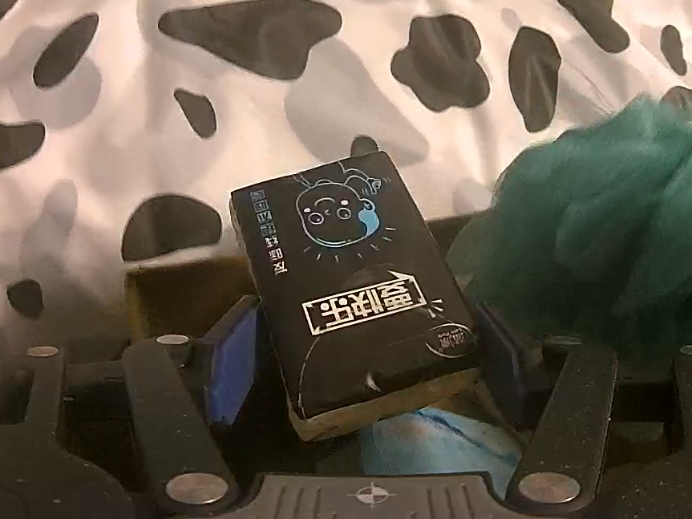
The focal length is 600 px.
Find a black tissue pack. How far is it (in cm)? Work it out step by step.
Location: (369, 322)
Endpoints: (265, 319), (446, 266)
Size in pixels = sqrt((446 - 265)^2 + (319 - 266)^2) = 189 px
Actual size: about 4.7 cm
Depth = focal length * actual size / size in pixels = 600 * 4.7 / 189 = 14.9 cm
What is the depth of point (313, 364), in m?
0.13
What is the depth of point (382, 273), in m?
0.15
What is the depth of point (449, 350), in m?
0.13
